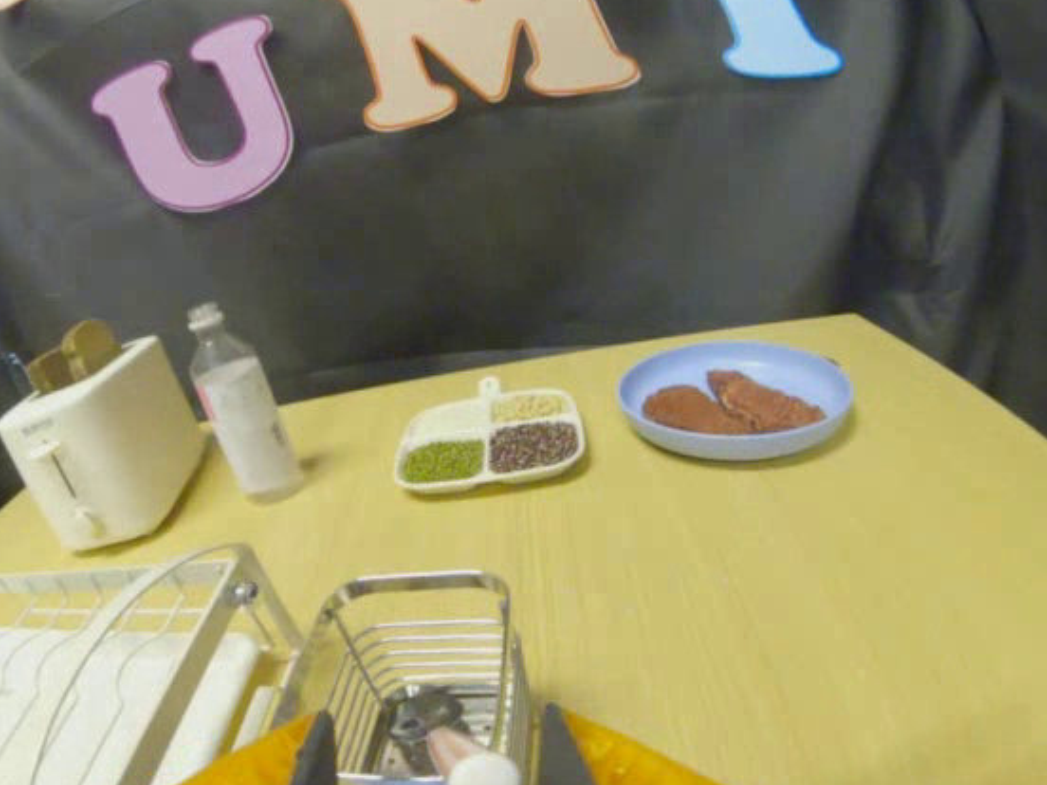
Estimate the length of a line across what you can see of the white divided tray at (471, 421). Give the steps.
Physical size ~ 15.5 cm
Edges: (398, 444), (581, 420)
Size in pixels = sqrt((581 - 398)**2 + (444 - 420)**2) = 185 px
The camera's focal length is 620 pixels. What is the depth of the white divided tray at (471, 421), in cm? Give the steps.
Distance = focal length * physical size / size in pixels = 620 * 15.5 / 185 = 51.9 cm
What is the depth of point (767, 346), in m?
0.490
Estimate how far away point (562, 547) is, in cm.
38.2
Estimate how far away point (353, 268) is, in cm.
75.9
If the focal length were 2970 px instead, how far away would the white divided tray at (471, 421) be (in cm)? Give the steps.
Distance = focal length * physical size / size in pixels = 2970 * 15.5 / 185 = 248.8 cm
